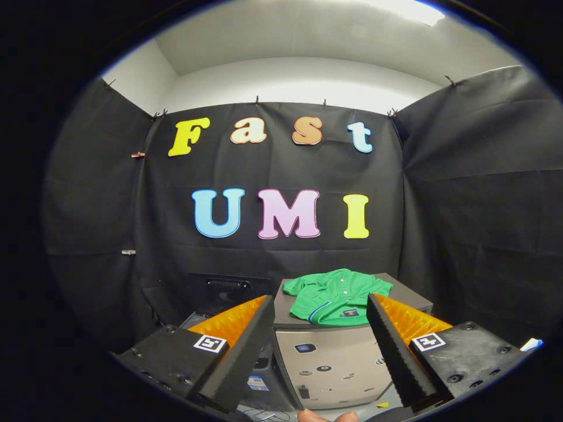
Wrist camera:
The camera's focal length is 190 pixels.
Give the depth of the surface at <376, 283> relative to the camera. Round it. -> Approx. 17 in
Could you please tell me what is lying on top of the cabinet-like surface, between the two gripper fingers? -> It is a green shirt with a collar.
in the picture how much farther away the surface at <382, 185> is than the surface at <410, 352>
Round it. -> Approx. 41 in
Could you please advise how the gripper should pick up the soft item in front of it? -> Please pinch a fold of the fabric gently and lift it slowly so that it doesn't snag or slip.
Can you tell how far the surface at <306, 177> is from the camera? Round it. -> Approx. 44 in
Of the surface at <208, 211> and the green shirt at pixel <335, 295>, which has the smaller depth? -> The green shirt at pixel <335, 295>
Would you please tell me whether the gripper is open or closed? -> The gripper is open, with a wide gap between its two fingers.
